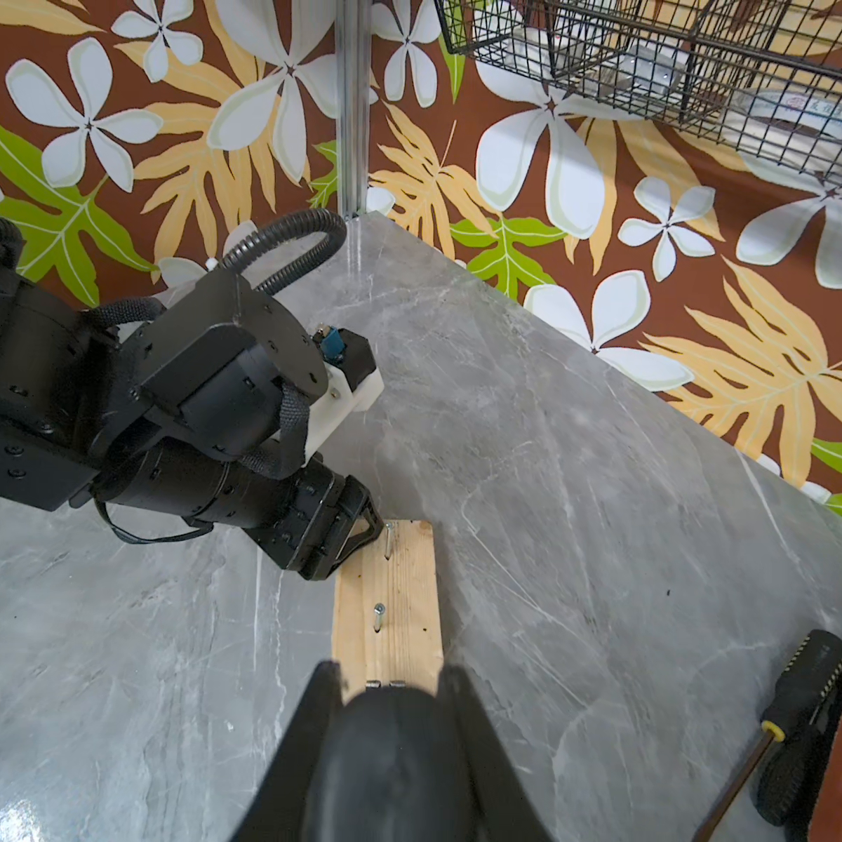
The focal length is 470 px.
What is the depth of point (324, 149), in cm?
75.1
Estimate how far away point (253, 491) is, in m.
0.281
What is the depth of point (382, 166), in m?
0.761
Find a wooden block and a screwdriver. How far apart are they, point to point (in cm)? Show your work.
Wooden block: pixel (389, 574), depth ~ 36.4 cm
Screwdriver: pixel (814, 668), depth ~ 35.0 cm
Difference across the image ~ 32.2 cm
Depth difference = 36.4 - 35.0 = 1.4 cm
Total distance = sqrt(difference across the image**2 + depth difference**2) = sqrt(32.2**2 + 1.4**2) = 32.2 cm
